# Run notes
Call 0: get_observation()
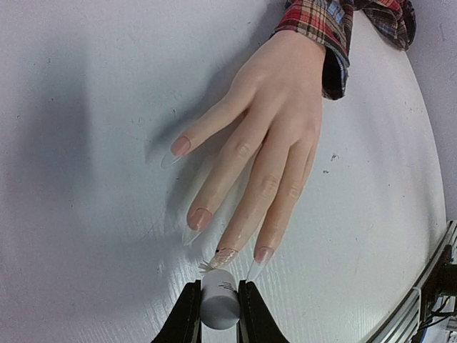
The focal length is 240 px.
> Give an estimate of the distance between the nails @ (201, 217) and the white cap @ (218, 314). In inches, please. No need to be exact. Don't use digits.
Two inches
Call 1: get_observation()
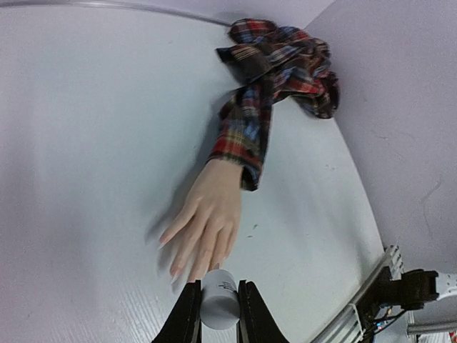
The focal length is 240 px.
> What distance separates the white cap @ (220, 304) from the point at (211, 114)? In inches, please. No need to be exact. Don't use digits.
Fourteen inches
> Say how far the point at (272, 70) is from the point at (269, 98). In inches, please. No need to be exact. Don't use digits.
Three inches
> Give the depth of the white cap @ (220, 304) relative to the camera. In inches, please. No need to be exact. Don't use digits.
Three inches
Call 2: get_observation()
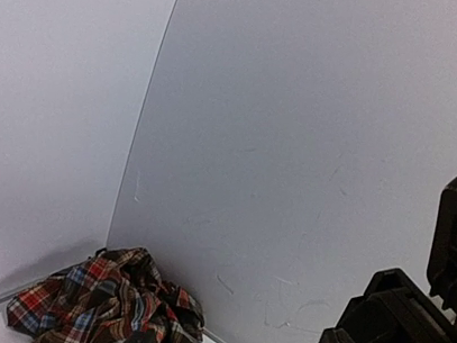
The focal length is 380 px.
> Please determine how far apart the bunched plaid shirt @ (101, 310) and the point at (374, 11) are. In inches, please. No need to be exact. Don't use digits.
Twenty-five inches
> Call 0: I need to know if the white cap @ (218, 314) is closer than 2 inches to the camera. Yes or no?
No
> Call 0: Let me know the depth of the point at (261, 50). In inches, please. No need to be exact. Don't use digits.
Six inches
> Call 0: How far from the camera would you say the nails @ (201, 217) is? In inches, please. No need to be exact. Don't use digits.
Five inches
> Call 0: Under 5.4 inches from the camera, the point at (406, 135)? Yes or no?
No
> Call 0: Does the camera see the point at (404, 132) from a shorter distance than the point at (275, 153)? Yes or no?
No
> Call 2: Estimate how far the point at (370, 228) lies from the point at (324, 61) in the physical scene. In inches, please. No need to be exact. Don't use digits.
Eleven inches
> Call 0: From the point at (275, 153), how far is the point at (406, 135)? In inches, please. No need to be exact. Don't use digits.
Thirteen inches
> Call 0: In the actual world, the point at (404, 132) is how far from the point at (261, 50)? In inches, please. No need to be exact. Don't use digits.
Twelve inches
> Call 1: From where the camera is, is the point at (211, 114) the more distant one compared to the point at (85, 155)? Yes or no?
Yes
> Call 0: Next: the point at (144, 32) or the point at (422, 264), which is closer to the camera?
The point at (144, 32)
